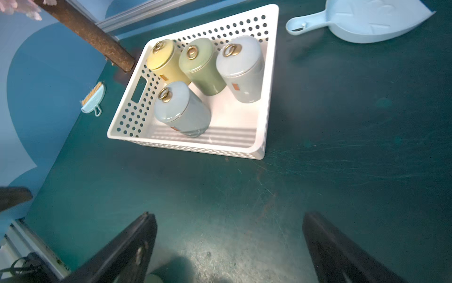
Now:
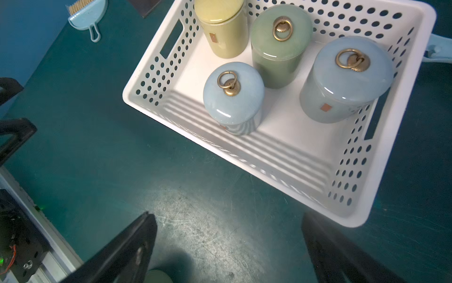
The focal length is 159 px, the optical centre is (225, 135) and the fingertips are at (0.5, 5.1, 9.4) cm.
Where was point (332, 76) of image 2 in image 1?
[224, 64]
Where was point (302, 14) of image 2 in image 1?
[204, 40]
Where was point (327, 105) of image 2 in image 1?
[234, 84]
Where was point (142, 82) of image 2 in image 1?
[120, 122]
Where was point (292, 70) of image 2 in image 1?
[219, 78]
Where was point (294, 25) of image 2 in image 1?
[198, 47]
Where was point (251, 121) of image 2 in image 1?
[196, 118]
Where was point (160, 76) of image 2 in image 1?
[135, 116]
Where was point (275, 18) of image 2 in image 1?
[187, 48]
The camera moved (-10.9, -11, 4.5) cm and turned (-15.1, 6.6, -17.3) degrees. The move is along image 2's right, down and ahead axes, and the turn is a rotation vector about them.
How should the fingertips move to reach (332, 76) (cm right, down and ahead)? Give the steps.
Same point in image 1: (224, 64)
Lens distortion: small
With the camera's turn undone = (224, 64) rotated by (15.1, -6.6, 17.3) degrees = (236, 7)
Shift in x = 236 − 332 = -96 px
Pixels from centre = 236 − 225 = 11 px
Depth = (focal length × move right − pixels from centre × move ahead) ÷ shift = (159 × (-10.9) − 11 × 4.5) ÷ (-96) = (-1733.1 − 49.5) ÷ (-96) = -1782.6 ÷ (-96) = 18.6 cm
Right of the camera ≈ 12.5 cm
Down from the camera ≈ -6.3 cm
From the fingertips = (right, down, depth) − fingertips = (12.5, -6.3, 18.6) − (0.5, 5.1, 9.4) = (12.0, -11.4, 9.2) cm
Between the fingers? no
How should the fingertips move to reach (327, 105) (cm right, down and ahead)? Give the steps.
Same point in image 1: (234, 84)
Lens distortion: small
With the camera's turn undone = (234, 84) rotated by (15.1, -6.6, 17.3) degrees = (239, 36)
Shift in x = 239 − 327 = -88 px
Pixels from centre = 239 − 225 = 14 px
Depth = (focal length × move right − pixels from centre × move ahead) ÷ shift = (159 × (-10.9) − 14 × 4.5) ÷ (-88) = (-1733.1 − 63) ÷ (-88) = -1796.1 ÷ (-88) = 20.4 cm
Right of the camera ≈ 13.1 cm
Down from the camera ≈ -3.6 cm
From the fingertips = (right, down, depth) − fingertips = (13.1, -3.6, 20.4) − (0.5, 5.1, 9.4) = (12.6, -8.7, 11.0) cm
Between the fingers? no
